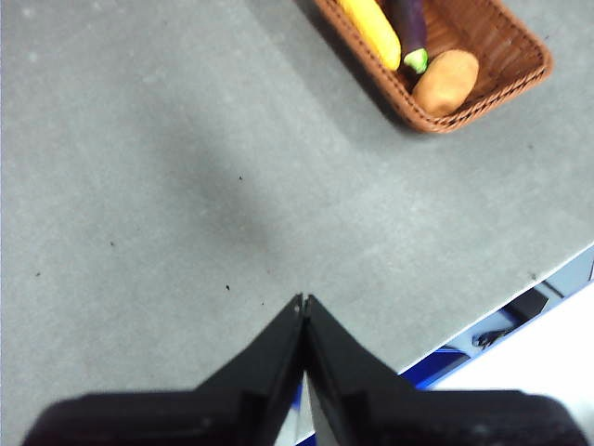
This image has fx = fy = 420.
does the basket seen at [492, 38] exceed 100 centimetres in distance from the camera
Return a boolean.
False

